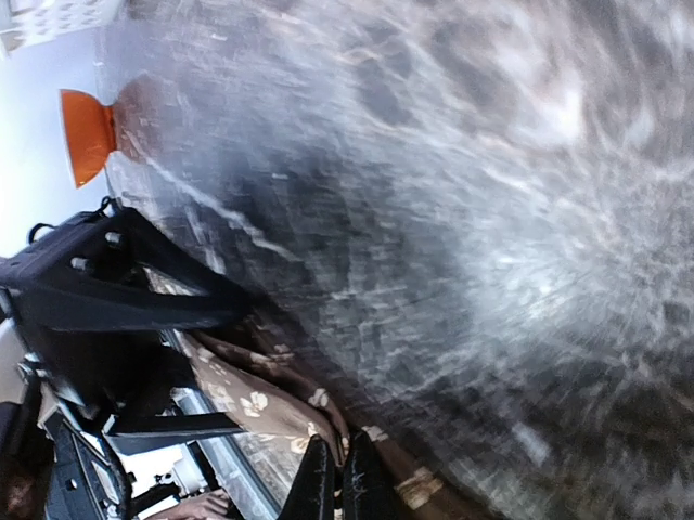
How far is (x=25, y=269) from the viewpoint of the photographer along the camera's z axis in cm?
10.4

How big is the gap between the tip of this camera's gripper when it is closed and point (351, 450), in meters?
0.013

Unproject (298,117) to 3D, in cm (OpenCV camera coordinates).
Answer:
(-0.8, -3.1, 7.5)

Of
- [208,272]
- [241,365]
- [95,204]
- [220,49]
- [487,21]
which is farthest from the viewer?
[95,204]

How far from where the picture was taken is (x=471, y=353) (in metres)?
0.058

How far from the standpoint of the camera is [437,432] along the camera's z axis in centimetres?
7.1

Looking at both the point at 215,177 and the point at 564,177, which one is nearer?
the point at 564,177

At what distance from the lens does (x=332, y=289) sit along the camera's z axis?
0.086 metres

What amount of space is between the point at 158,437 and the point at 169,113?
14.5 cm

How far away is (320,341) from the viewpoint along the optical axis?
99 mm

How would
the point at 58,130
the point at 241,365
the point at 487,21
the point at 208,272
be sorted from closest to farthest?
1. the point at 487,21
2. the point at 241,365
3. the point at 208,272
4. the point at 58,130

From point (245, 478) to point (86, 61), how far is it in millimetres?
605

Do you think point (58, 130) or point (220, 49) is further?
point (58, 130)

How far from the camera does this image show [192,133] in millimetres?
131

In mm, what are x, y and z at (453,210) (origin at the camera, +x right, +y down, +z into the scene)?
(17, -7, 53)

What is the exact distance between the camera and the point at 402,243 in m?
0.063

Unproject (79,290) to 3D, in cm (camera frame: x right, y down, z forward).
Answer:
(-8.6, 1.0, 10.3)

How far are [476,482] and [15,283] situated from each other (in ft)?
0.504

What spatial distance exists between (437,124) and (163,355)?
7.13 inches

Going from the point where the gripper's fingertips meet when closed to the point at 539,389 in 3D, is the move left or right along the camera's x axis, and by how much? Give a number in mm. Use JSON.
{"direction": "right", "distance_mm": 31}

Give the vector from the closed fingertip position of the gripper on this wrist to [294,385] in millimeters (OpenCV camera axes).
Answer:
(-12, -17, 8)

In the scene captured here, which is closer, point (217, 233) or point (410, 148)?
point (410, 148)

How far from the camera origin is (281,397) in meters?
0.095

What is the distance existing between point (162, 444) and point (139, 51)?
0.211 m

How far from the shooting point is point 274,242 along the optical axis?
0.332ft

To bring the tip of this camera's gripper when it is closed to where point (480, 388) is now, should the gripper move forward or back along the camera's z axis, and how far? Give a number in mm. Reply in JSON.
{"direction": "back", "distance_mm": 35}
